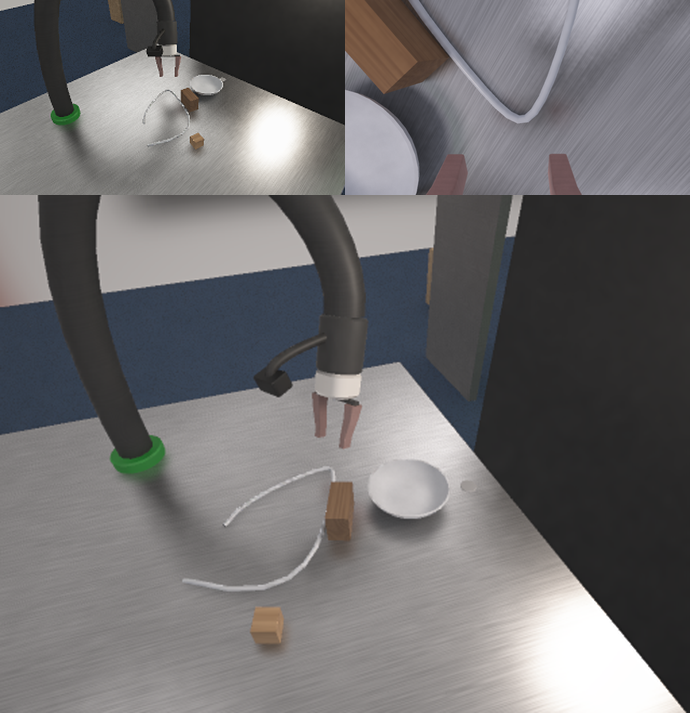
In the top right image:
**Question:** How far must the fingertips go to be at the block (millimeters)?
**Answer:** 97 mm

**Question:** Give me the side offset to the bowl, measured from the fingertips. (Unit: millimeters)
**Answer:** 118 mm to the left

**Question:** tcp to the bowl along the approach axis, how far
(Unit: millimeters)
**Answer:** 55 mm

